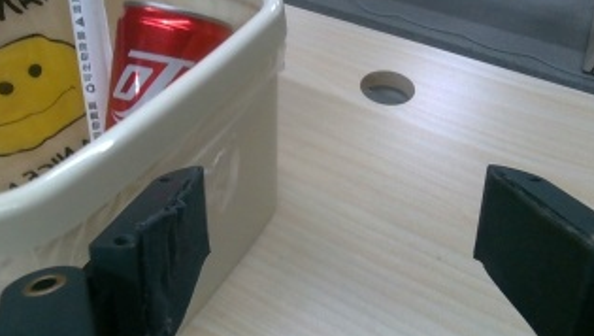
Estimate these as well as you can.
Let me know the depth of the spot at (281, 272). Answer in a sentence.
Looking through the camera, the spot at (281, 272) is about 26.0 cm away.
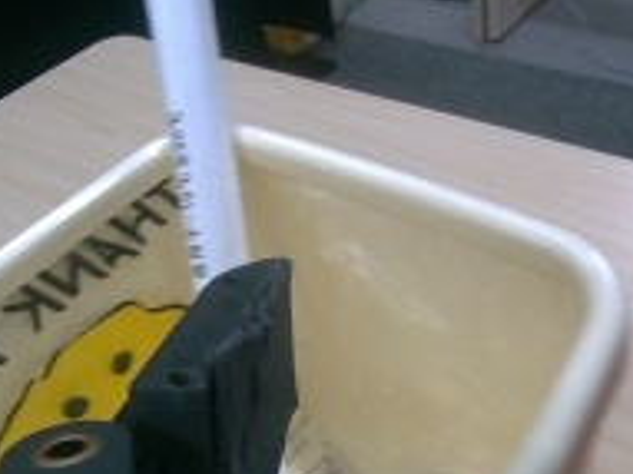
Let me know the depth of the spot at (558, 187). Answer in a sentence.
Looking through the camera, the spot at (558, 187) is about 40.4 cm away.
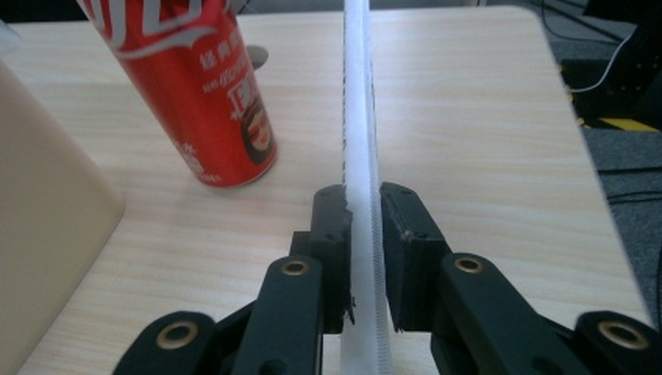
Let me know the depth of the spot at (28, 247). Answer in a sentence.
Looking through the camera, the spot at (28, 247) is about 15.3 cm away.
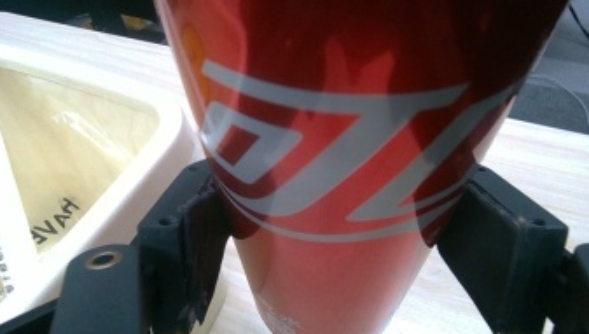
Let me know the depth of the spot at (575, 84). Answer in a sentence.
Looking through the camera, the spot at (575, 84) is about 138.5 cm away.
